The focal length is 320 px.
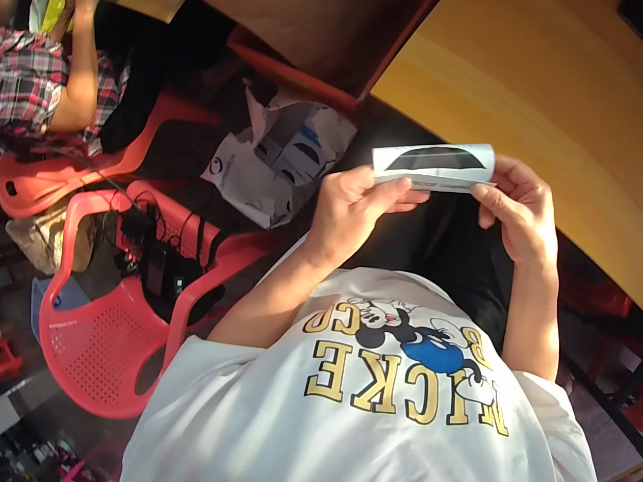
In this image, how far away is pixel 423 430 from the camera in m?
0.201

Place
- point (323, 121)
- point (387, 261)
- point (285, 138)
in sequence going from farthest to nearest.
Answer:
point (285, 138) → point (323, 121) → point (387, 261)

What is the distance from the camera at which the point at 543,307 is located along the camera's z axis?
281 millimetres

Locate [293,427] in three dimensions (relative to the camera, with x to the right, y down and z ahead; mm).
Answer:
(-25, 128, 189)

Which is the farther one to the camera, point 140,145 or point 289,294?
point 140,145

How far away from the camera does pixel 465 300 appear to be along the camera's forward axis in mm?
425

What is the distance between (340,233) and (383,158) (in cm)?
8.0

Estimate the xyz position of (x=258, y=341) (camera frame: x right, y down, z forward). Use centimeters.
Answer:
(-7.7, 11.9, 35.4)

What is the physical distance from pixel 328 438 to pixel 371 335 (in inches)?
4.57

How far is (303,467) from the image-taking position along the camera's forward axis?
0.532ft

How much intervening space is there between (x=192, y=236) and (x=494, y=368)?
694 millimetres

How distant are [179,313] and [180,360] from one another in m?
0.285

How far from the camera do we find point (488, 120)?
33.1 centimetres

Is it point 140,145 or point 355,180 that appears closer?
point 355,180

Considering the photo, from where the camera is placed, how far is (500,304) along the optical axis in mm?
400

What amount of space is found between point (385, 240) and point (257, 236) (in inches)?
16.16

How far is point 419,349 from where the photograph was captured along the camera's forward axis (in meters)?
0.266

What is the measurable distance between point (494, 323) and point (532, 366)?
0.108m

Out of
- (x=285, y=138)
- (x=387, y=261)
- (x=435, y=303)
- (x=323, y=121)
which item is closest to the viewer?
(x=435, y=303)

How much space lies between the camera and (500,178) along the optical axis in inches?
11.02

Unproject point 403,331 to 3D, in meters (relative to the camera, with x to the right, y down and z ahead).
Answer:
(0.078, 0.090, 0.292)

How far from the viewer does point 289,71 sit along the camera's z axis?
2.128 ft

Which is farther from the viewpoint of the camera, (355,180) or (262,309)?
(262,309)
